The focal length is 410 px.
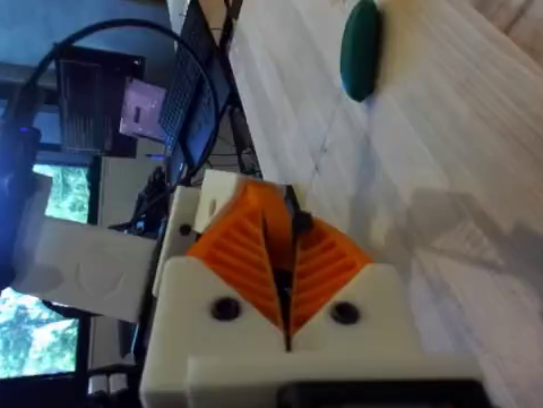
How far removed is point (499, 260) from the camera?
0.252 metres

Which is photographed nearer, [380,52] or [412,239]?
[412,239]

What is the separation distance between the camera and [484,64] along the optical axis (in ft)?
0.876

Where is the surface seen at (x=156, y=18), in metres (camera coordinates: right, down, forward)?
(-0.812, -1.311, 2.923)

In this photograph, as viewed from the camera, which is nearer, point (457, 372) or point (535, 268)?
point (457, 372)

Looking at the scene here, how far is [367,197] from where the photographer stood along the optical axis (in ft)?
1.253

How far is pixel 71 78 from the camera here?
5.986ft

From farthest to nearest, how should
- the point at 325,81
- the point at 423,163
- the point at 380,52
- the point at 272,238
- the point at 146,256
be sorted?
the point at 325,81 → the point at 380,52 → the point at 423,163 → the point at 146,256 → the point at 272,238

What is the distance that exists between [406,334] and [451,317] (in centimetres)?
17.8

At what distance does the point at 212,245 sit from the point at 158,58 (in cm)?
321.1

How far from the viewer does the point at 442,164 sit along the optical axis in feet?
0.975

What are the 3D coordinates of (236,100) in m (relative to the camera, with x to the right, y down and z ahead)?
(-0.074, -0.223, 0.887)

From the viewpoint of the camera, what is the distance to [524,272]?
0.775 feet

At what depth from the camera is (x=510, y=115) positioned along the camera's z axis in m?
0.248

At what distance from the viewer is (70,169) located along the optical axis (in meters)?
3.307

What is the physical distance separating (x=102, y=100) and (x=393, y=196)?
186.1 centimetres

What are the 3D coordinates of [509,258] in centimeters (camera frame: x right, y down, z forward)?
(14.2, 3.3, 24.5)

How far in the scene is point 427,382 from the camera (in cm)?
11.0

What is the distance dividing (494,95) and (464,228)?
0.088 meters

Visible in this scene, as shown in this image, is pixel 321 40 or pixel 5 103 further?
pixel 5 103

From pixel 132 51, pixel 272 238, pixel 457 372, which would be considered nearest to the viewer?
pixel 457 372

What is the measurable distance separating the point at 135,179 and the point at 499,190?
3127 mm

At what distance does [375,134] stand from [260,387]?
30.5cm
